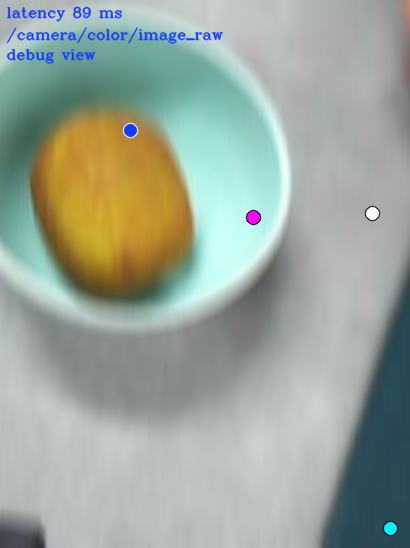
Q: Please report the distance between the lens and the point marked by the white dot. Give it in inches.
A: Roughly 15.9 inches.
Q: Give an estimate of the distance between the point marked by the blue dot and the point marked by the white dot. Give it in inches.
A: Close to 5.0 inches.
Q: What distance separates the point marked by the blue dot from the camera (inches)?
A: The point marked by the blue dot sits about 13.3 inches away.
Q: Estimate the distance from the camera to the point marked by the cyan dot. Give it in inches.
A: Close to 14.1 inches.
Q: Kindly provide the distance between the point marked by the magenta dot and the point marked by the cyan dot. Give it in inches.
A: The distance is about 5.1 inches.
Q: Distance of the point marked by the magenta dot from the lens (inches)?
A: The point marked by the magenta dot sits about 13.5 inches away.
